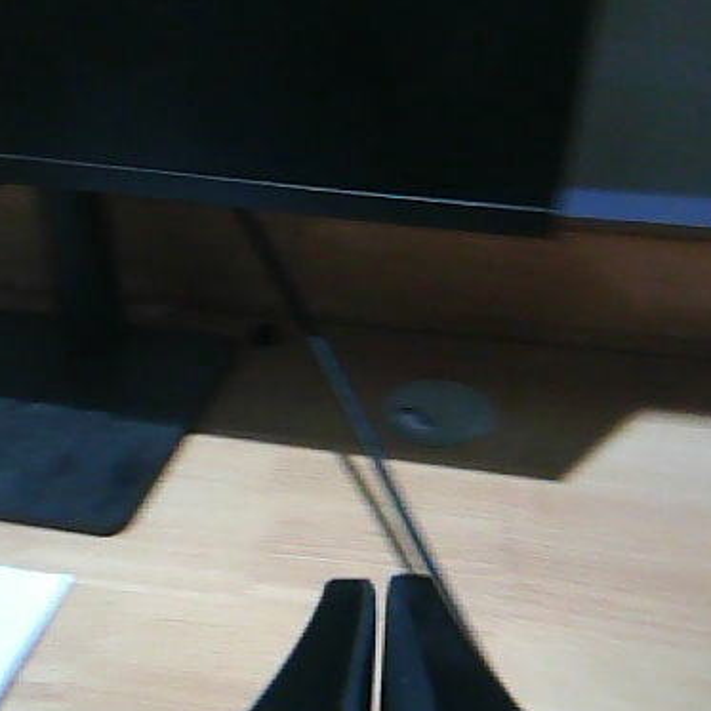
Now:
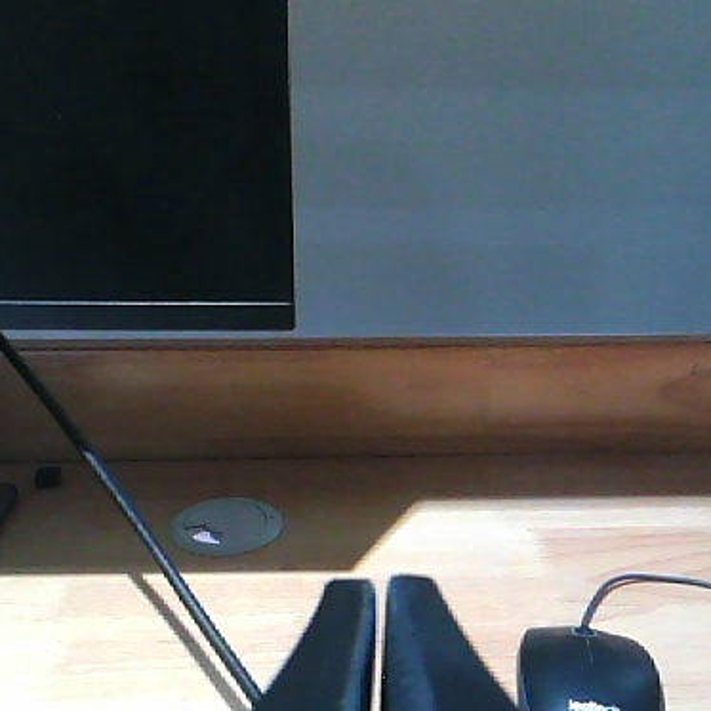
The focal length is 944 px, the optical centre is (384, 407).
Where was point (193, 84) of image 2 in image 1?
out of view
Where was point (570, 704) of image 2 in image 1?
out of view
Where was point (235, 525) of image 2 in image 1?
[447, 412]
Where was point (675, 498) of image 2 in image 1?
out of view
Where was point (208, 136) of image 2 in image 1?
[476, 10]
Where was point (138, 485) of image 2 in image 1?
[350, 353]
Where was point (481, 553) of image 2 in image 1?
[707, 481]
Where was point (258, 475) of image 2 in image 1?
[472, 357]
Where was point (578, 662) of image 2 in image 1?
out of view
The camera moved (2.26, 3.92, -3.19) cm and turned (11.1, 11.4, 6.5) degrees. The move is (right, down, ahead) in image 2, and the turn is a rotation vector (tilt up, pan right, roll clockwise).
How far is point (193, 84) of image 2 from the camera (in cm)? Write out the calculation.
Same point in image 1: out of view, so can't triangulate
Depth by eye ≈ 38.5 cm
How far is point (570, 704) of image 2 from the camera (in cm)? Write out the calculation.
Same point in image 1: out of view, so can't triangulate
Depth by eye ≈ 38.8 cm
